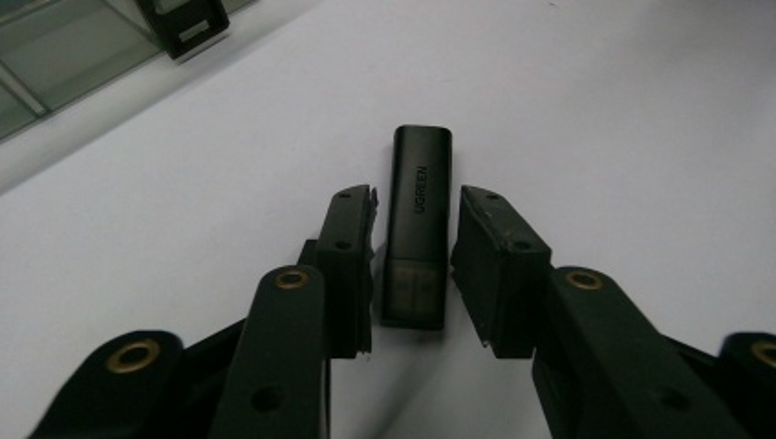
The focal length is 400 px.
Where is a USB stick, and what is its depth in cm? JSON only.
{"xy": [416, 251], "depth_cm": 10.2}
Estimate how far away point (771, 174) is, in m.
0.129
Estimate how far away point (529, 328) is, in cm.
7.6
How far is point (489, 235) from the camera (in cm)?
7.8
